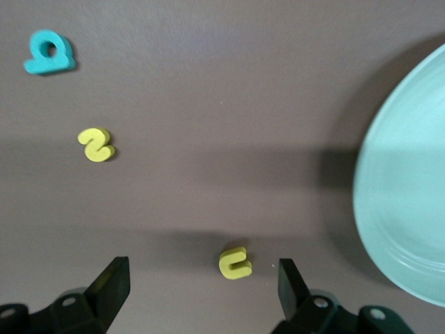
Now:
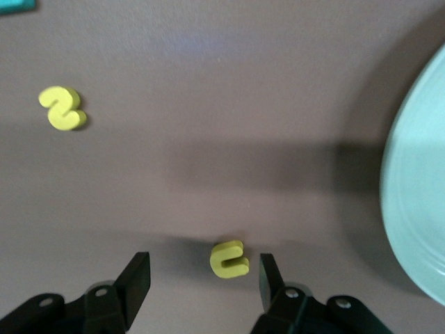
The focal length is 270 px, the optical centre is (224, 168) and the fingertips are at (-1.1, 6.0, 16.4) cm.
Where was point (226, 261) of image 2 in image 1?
[233, 264]
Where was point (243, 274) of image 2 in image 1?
[247, 275]
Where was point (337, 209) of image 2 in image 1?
[320, 208]
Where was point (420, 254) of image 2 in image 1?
[387, 247]
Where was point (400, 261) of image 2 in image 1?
[370, 254]
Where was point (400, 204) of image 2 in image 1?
[370, 204]
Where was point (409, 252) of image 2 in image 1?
[377, 245]
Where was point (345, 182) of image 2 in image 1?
[326, 184]
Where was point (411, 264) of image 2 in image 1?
[378, 256]
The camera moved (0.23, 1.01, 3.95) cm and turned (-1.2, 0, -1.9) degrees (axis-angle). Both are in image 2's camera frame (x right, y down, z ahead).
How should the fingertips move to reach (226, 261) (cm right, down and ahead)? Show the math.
In image 1: (233, 264)
Lens distortion: small
Corrected for the turn = (233, 264) rotated by (1.2, 0, 1.9) degrees = (230, 258)
Disparity in x = 230 - 226 = 4 px, too small to triangulate
Estimated depth ~ 18.4 cm
Right of the camera = (x - centre x) * depth / focal length = (226 - 224) * 18.4 / 270 = 0.1 cm
Down from the camera = (y - centre y) * depth / focal length = (261 - 168) * 18.4 / 270 = 6.3 cm
Offset = (right, down, depth) - fingertips = (0.1, 6.3, 18.4) - (-1.1, 6.0, 16.4) = (1.2, 0.3, 2.0) cm
Between the fingers? no
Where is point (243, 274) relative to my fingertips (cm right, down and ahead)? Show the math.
In image 1: (247, 275)
Lens distortion: small
Corrected for the turn = (247, 275) rotated by (1.2, 0, 1.9) degrees = (243, 269)
Disparity in y = 269 - 274 = -5 px, too small to triangulate
Estimated depth ~ 19.0 cm
Right of the camera = (x - centre x) * depth / focal length = (243 - 224) * 19.0 / 270 = 1.3 cm
Down from the camera = (y - centre y) * depth / focal length = (274 - 168) * 19.0 / 270 = 7.5 cm
Offset = (right, down, depth) - fingertips = (1.3, 7.5, 19.0) - (-1.1, 6.0, 16.4) = (2.4, 1.5, 2.6) cm
Between the fingers? no
